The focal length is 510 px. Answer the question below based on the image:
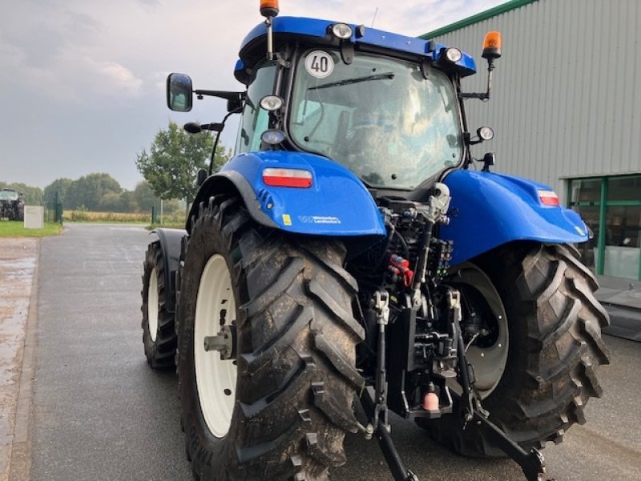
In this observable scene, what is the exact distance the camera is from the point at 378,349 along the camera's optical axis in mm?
2426

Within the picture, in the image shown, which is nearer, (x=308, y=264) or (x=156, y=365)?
(x=308, y=264)

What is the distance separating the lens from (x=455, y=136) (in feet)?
11.4

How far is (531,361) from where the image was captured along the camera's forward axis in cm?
270

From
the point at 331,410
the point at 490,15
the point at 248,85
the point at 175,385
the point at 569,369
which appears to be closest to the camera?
the point at 331,410

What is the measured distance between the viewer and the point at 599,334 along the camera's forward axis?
275cm

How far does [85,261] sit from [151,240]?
981 centimetres

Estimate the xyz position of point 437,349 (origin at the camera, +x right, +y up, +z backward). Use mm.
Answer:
(594, -553, -2584)

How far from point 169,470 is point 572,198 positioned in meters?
11.7

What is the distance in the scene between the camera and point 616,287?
959cm

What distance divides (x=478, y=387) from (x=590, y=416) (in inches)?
65.0

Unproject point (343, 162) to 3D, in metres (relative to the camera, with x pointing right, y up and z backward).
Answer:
(0.14, 0.46, -3.02)

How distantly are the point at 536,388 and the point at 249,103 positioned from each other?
255 cm

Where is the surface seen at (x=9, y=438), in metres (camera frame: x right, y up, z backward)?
(-2.10, -1.34, -3.45)

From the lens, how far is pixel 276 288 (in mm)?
2115

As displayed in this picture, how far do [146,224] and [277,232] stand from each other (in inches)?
1713

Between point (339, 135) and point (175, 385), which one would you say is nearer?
point (339, 135)

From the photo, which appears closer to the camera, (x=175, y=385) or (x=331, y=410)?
(x=331, y=410)

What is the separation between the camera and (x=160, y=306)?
457 centimetres

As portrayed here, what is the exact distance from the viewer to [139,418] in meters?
3.85

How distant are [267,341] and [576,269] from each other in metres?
1.78

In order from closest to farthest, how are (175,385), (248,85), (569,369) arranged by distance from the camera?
(569,369)
(248,85)
(175,385)

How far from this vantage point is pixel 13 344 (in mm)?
5812
